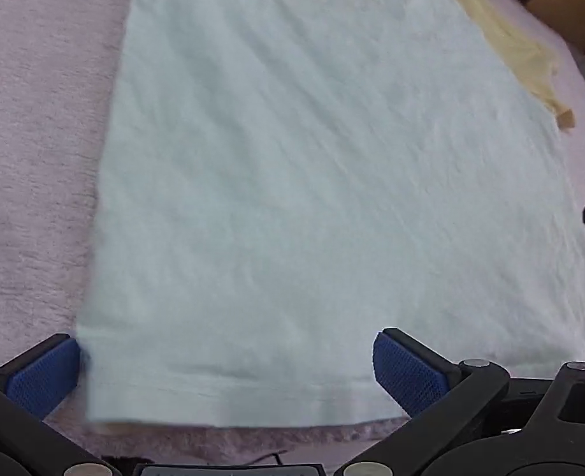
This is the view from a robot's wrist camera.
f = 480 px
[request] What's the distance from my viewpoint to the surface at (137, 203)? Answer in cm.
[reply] 17.0
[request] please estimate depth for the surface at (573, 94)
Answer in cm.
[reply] 47.7
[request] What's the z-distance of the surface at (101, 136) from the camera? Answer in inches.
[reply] 6.9
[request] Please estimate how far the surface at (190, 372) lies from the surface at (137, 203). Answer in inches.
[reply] 2.6
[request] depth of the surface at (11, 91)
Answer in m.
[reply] 0.162
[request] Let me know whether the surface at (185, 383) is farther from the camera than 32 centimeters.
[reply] No
